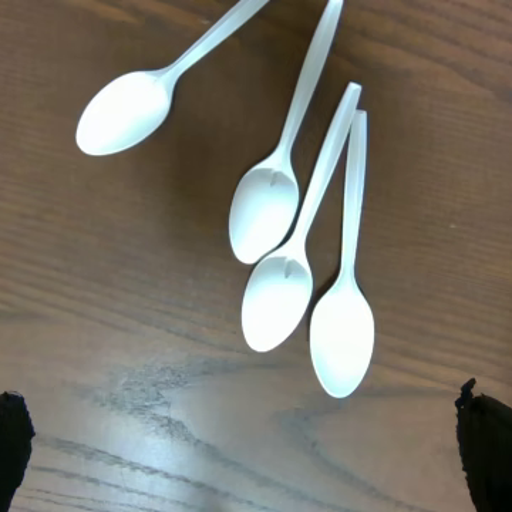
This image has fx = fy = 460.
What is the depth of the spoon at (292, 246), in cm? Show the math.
True span ≈ 16.5 cm
Edge pixels: (259, 350), (345, 89)
Span in the image = √((345 - 259)² + (350 - 89)²) = 275 px
Depth = focal length · true span / span in the image = 460 · 16.5 / 275 = 27.6 cm
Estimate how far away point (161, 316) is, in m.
0.273
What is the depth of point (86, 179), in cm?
27.2
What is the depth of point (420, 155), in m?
0.282
